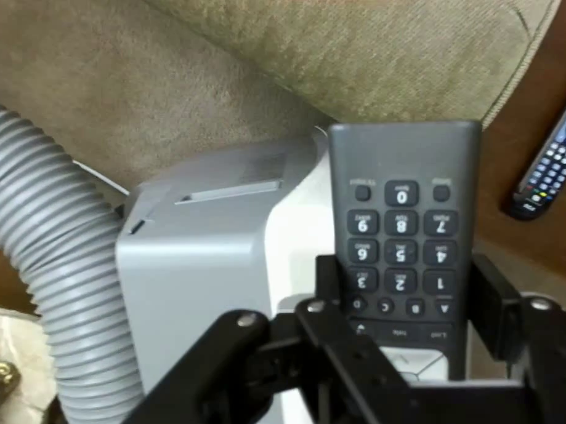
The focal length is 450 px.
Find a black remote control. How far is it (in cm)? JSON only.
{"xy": [400, 246], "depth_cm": 15.2}
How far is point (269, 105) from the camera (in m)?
1.007
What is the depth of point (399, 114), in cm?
41.6
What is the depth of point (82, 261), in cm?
52.4
